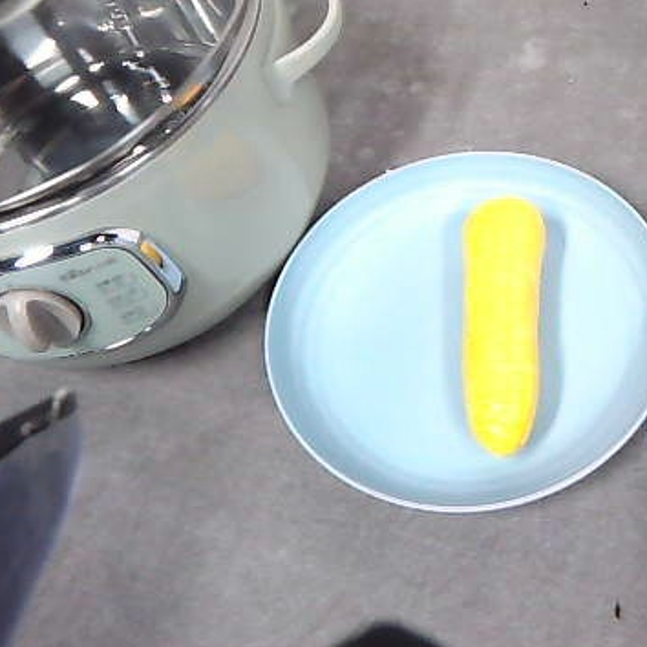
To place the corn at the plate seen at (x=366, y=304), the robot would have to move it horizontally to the left in the image.
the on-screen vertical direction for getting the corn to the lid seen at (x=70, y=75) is up
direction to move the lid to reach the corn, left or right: right
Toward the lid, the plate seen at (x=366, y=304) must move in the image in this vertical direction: up.
